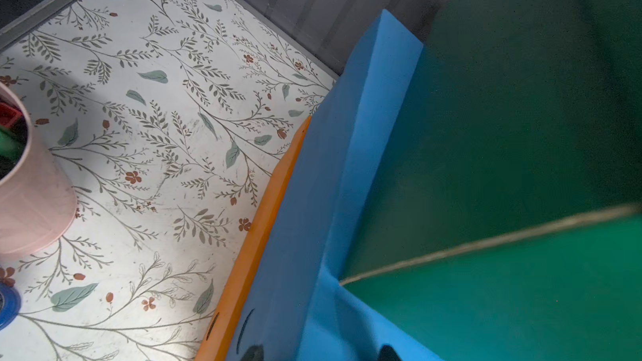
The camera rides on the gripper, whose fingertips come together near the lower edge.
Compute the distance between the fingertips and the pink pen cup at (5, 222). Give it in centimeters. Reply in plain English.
It's 22.7cm.
